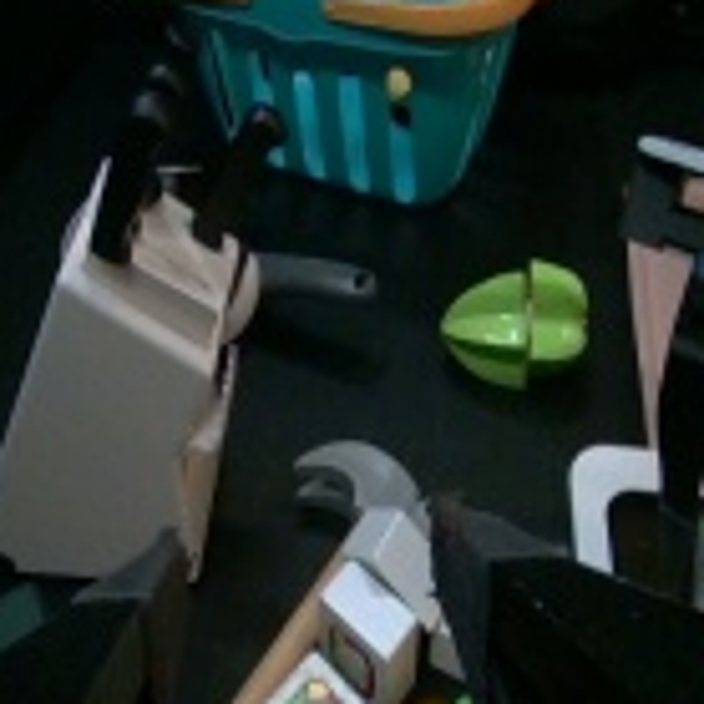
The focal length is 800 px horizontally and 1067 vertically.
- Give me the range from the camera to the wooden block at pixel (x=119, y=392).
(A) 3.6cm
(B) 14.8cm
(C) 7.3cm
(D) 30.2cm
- (D)
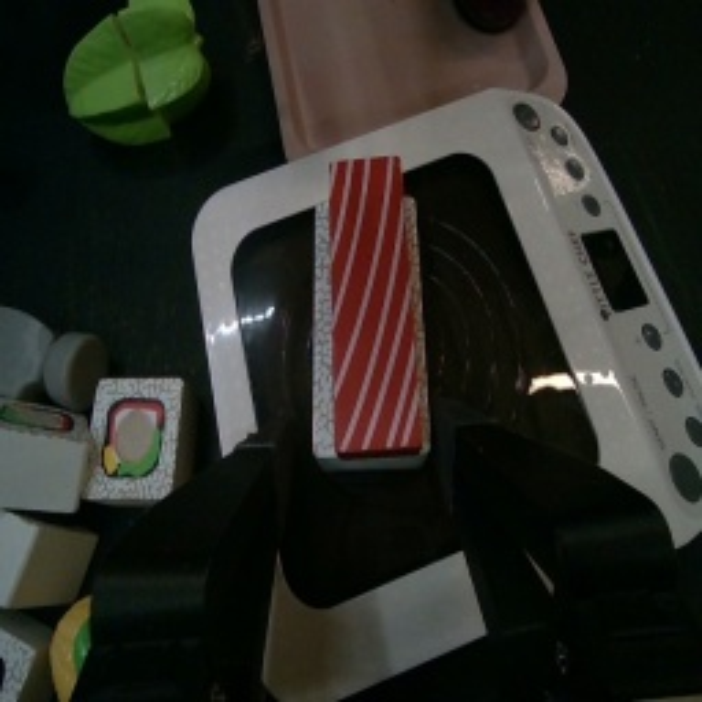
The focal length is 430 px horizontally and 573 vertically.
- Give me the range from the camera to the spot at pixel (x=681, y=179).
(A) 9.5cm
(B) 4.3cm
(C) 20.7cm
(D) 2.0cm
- (C)
